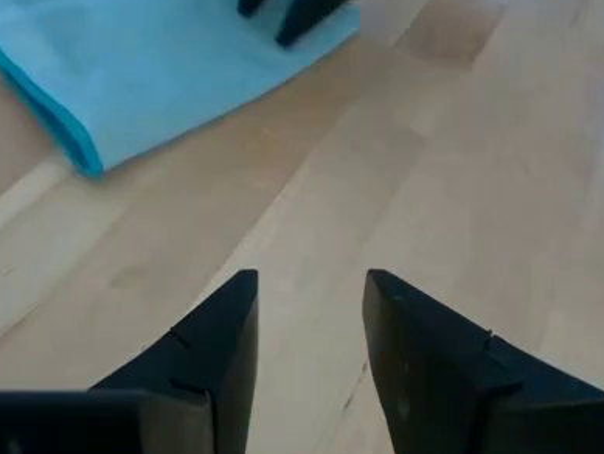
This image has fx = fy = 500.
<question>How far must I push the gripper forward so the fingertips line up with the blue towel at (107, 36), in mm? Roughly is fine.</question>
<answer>178</answer>
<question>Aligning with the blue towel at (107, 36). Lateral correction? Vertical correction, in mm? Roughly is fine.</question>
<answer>92 to the left; 53 up</answer>
